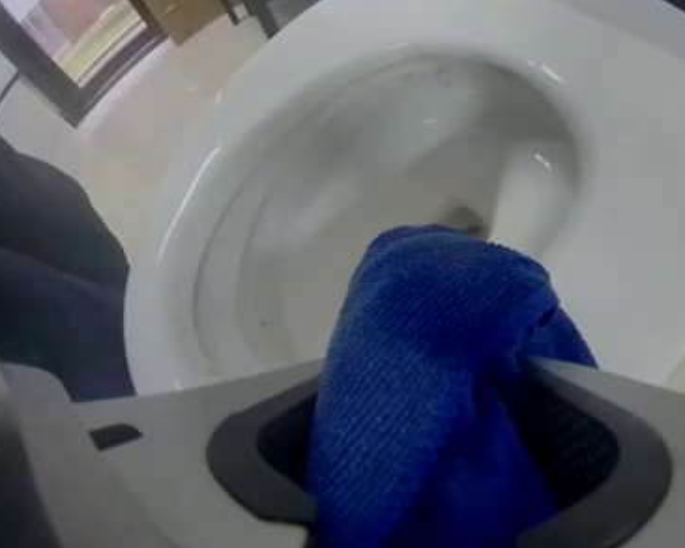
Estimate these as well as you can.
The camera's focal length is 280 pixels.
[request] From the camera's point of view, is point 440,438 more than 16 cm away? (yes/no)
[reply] no
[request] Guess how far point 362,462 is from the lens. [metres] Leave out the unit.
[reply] 0.070
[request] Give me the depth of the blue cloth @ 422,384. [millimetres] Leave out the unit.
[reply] 73
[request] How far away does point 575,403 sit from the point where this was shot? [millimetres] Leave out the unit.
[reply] 58
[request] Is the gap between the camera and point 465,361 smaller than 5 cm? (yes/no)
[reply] no
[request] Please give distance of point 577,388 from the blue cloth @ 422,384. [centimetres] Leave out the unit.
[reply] 4.3
